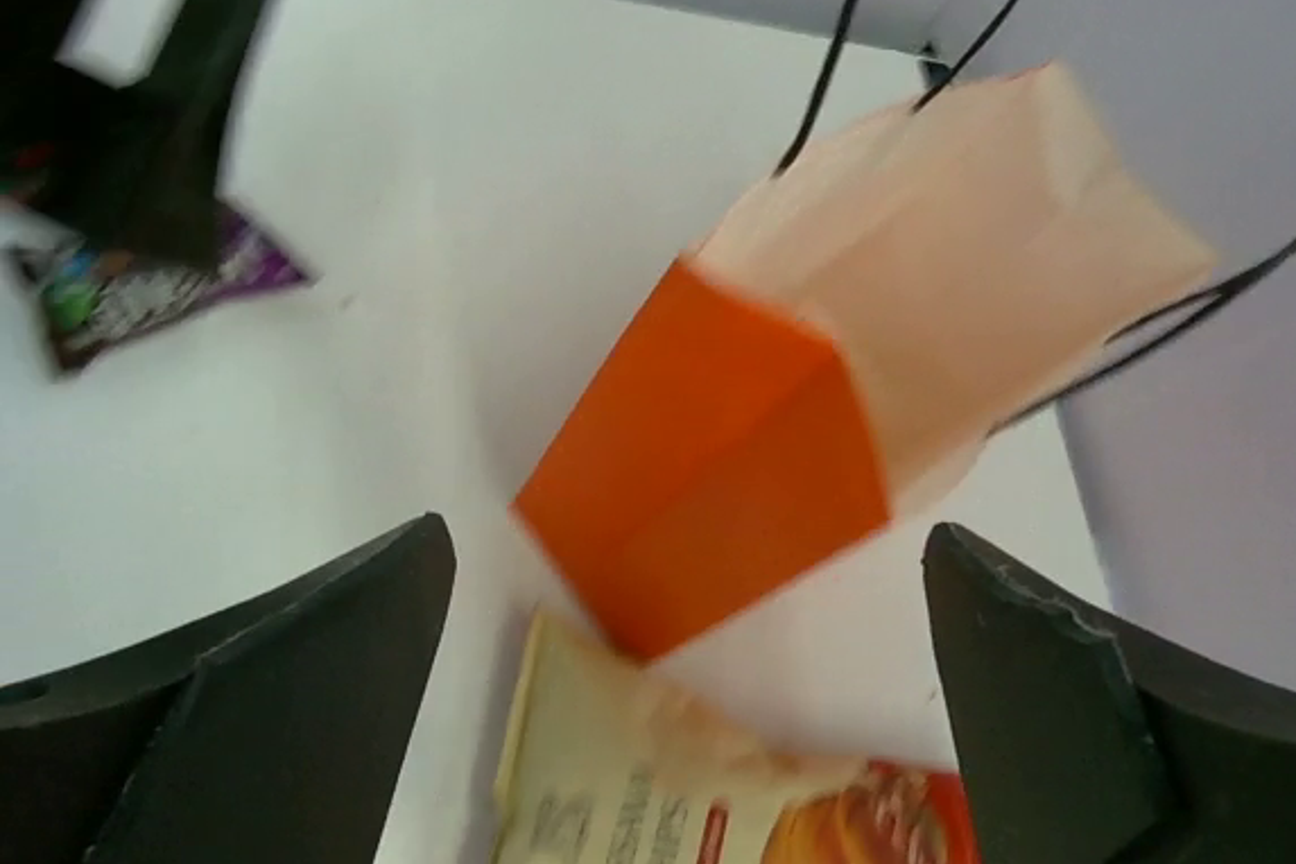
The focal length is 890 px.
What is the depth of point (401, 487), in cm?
45.6
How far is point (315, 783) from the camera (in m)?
0.100
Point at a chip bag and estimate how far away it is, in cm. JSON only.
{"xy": [670, 847], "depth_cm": 36.4}
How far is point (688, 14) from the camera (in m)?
0.655
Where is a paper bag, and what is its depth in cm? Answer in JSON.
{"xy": [817, 372], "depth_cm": 25.5}
